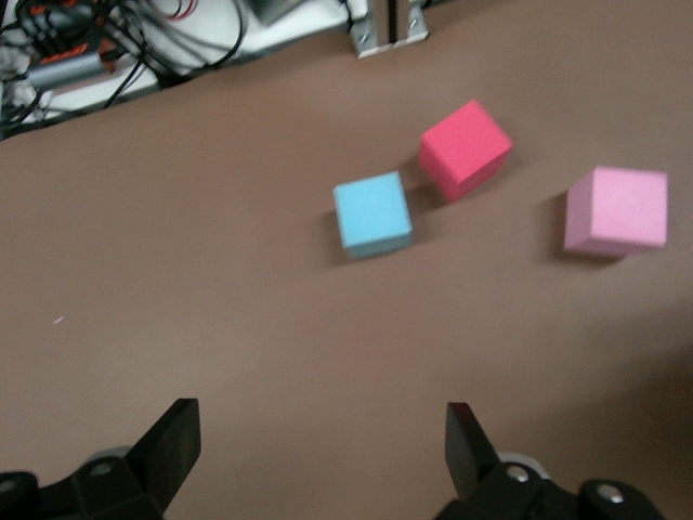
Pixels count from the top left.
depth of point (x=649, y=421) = 38.2 centimetres
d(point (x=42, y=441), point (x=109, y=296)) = 16.7 centimetres
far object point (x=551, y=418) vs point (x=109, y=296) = point (x=109, y=296)
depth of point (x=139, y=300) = 46.1 centimetres
